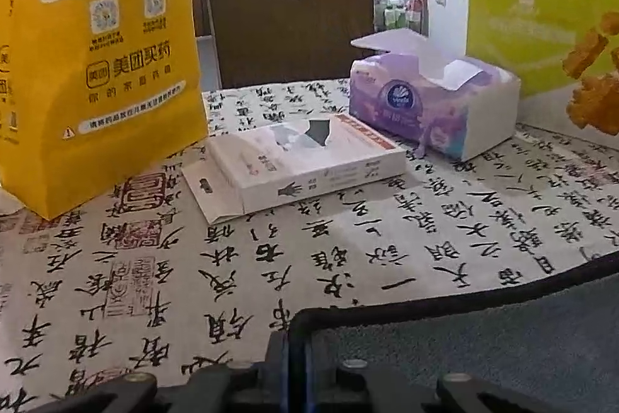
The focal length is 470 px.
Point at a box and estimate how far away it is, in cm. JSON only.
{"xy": [277, 164], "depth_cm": 33.3}
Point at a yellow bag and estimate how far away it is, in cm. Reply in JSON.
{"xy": [102, 96], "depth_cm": 30.6}
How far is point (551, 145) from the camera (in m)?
0.407
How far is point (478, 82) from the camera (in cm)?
35.3
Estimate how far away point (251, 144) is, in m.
0.363
